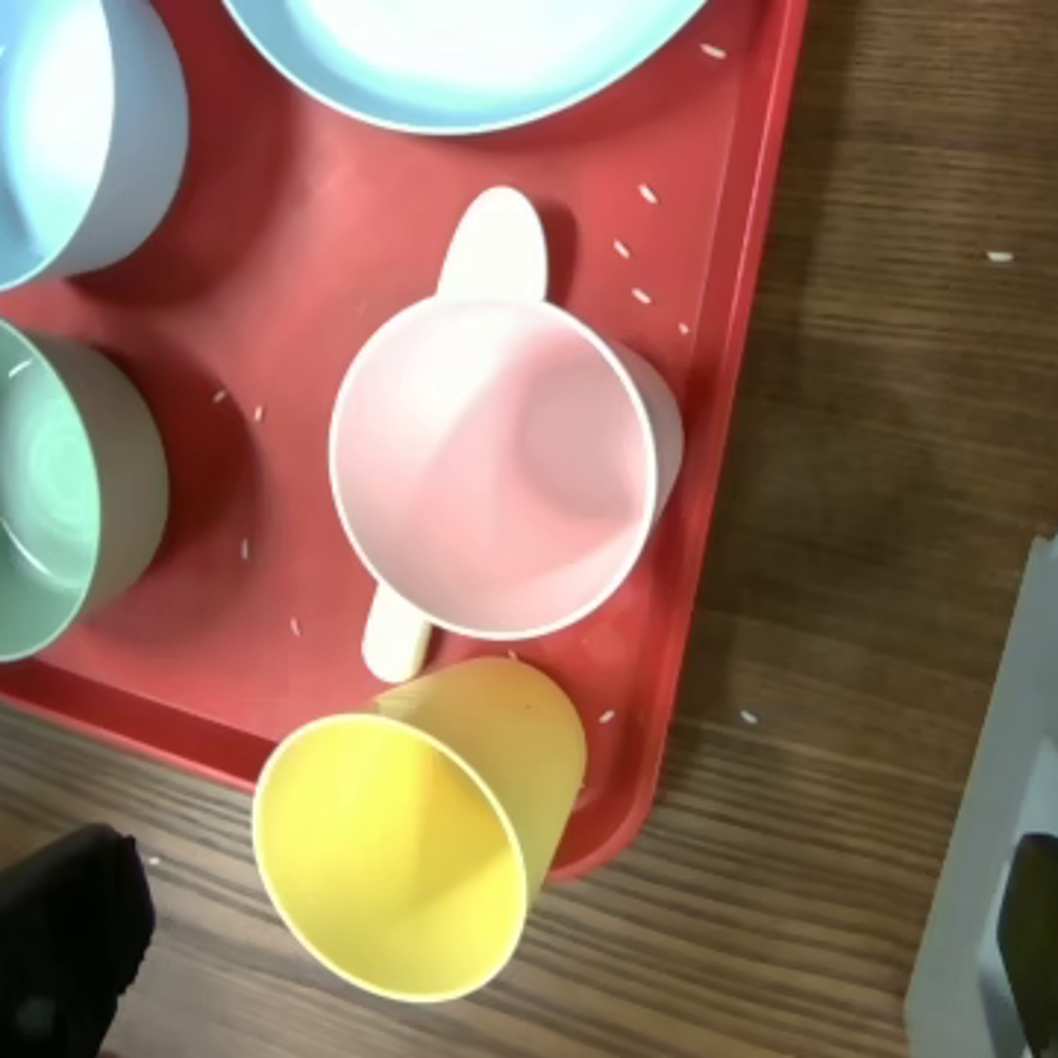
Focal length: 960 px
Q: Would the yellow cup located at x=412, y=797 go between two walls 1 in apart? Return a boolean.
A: false
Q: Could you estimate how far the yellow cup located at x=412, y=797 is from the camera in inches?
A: 11.5 in
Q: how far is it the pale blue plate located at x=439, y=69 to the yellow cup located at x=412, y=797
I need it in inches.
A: 8.5 in
